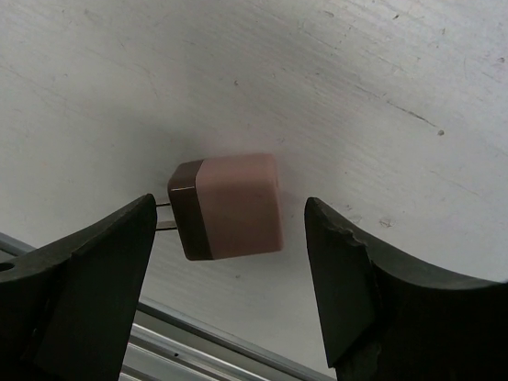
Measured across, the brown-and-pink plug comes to 0.04 metres.
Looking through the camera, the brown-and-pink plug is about 0.14 metres away.
